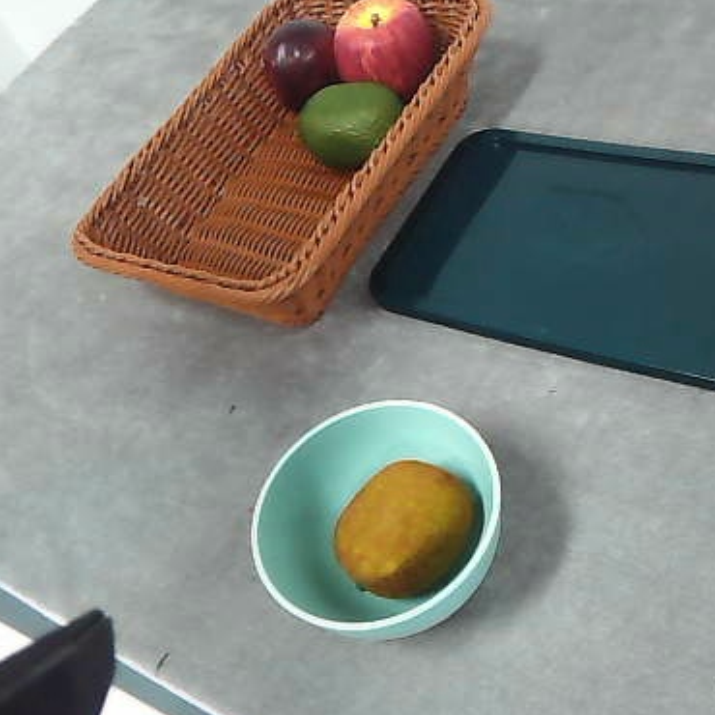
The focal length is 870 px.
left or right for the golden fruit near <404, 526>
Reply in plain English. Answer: The golden fruit near <404, 526> is positioned to the gripper's left.
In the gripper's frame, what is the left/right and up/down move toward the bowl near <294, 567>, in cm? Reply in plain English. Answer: To line the gripper up with the bowl near <294, 567> in its own frame, it should move 6.7cm left and 14.2cm down.
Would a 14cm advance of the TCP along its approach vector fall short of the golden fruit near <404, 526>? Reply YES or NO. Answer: YES.
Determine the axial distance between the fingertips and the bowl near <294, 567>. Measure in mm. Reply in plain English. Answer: Measured along the approach axis, the fingertips are short of the bowl near <294, 567> by 261mm.
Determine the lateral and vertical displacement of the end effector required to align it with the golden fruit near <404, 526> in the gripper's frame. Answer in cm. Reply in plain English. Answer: In the gripper frame, pointing the fingers straight at the golden fruit near <404, 526> calls for a shift of 1.3cm left and 11.7cm down.
